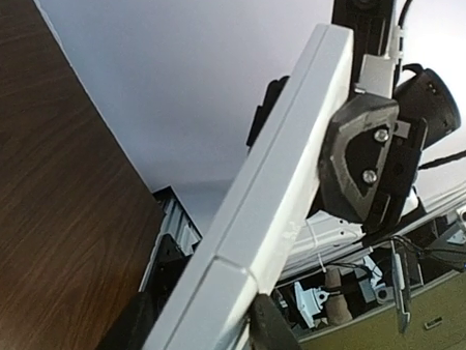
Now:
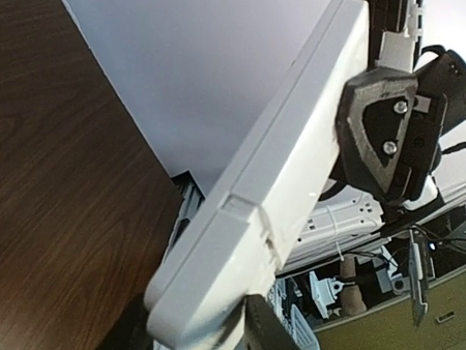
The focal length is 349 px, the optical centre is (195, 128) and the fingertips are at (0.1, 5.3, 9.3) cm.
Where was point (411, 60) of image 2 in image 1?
[391, 83]
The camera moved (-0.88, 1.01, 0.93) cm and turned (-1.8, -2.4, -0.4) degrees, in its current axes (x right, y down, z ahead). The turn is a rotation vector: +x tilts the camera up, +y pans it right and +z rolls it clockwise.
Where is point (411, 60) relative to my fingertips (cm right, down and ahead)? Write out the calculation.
Match in image 1: (391, 83)
Lens distortion: too large to triangulate
Depth by eye: about 18.0 cm
Right of the camera: about 13.0 cm
Down from the camera: about -4.1 cm
Offset = (right, down, depth) - fingertips = (13.0, -4.1, 18.0) - (0.1, 5.3, 9.3) = (12.9, -9.4, 8.7) cm
Between the fingers? no
